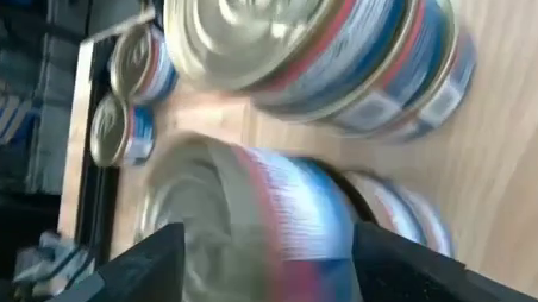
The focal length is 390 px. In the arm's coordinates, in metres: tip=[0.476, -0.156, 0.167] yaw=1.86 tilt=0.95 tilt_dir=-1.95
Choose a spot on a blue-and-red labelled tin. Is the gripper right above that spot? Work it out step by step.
Blue-and-red labelled tin: at (406, 77)
Spot straight below the gripper: (275, 239)
Gap right in the image ~ 0.014 m
Gap up in the image ~ 0.062 m
Image right, in the arm's axes = (cos(yaw), sin(yaw)) = (cos(1.86), sin(1.86)) = (-0.285, 0.958)
Image up, in the arm's axes = (-sin(yaw), cos(yaw)) = (-0.958, -0.285)
Move = gap right * image right + gap up * image up = 0.014 * (-0.285, 0.958) + 0.062 * (-0.958, -0.285) = (-0.063, -0.004) m
Goal = tip + move = (0.476, -0.156) + (-0.063, -0.004) = (0.413, -0.160) m
Distance to move = sqrt((-0.063)**2 + (-0.004)**2) = 0.063 m
Lined up (within 0.02 m)? 0.063 >= 0.02, so no
